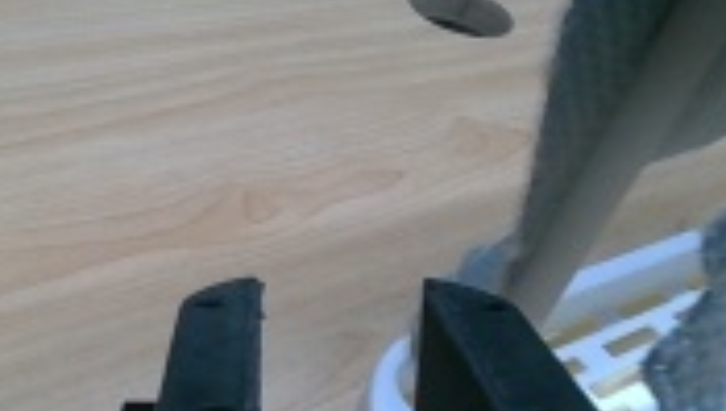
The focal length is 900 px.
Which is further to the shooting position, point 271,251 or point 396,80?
point 396,80

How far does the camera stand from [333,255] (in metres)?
0.271

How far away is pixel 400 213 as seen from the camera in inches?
11.65

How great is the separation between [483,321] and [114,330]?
15.1 centimetres

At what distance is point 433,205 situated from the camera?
0.305m

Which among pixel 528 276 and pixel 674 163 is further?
pixel 674 163

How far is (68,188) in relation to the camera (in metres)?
0.263

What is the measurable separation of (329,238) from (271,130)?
0.058 meters

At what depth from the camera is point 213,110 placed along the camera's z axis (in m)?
0.316

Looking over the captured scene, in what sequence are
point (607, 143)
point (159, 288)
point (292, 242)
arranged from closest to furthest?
point (607, 143) → point (159, 288) → point (292, 242)

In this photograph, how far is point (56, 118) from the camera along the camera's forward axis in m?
0.290

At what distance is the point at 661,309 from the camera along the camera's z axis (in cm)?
27.0

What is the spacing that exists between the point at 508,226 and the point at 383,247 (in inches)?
1.90

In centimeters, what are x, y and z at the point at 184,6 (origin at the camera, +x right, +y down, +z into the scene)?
(-7.3, -8.0, 37.0)

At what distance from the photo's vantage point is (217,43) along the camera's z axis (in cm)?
35.3

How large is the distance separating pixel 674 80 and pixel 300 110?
214 millimetres

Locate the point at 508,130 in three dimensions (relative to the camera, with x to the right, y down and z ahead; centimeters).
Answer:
(5.4, -2.7, 35.7)

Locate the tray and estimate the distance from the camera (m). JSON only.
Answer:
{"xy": [620, 371], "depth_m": 0.244}
